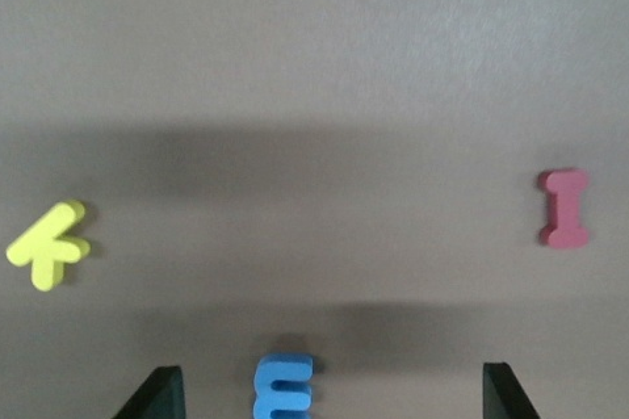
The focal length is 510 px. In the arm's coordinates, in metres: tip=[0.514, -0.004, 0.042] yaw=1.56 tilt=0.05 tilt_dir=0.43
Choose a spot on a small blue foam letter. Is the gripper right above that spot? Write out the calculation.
Small blue foam letter: at (284, 394)
Where the gripper would land: (338, 310)
Error right in the picture ≈ -0.024 m
Error up in the picture ≈ -0.033 m
Picture right, in the arm's axes = (cos(yaw), sin(yaw)) = (cos(1.56), sin(1.56)) = (0.011, 1.000)
Picture up, in the arm's axes = (-sin(yaw), cos(yaw)) = (-1.000, 0.011)
Move = error right · picture right + error up · picture up = -0.024 · (0.011, 1.000) + (-0.033) · (-1.000, 0.011) = (0.033, -0.024) m
Goal = tip + move = (0.514, -0.004) + (0.033, -0.024) = (0.547, -0.028) m
Length of the move = √(0.033² + (-0.024)²) = 0.041 m
Lined up (within 0.02 m)? 0.041 ≥ 0.02, so no
